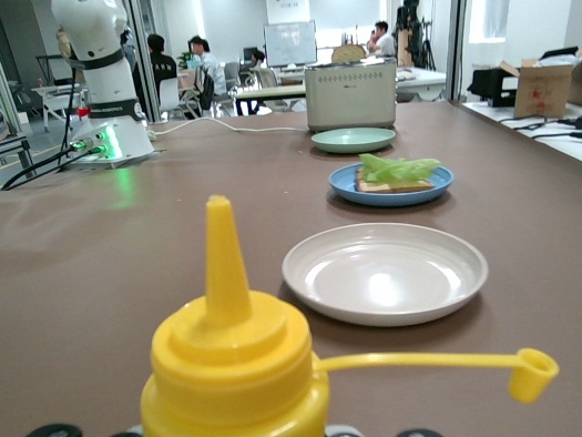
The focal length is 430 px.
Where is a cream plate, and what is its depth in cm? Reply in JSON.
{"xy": [367, 274], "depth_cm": 45.2}
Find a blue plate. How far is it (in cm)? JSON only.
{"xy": [343, 178], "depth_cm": 73.7}
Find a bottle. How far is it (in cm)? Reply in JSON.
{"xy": [234, 404], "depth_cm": 8.9}
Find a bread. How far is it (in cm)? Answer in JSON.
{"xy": [405, 185], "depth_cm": 65.5}
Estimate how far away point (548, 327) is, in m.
0.36
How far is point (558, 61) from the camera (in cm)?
116.6
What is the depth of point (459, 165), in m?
0.82
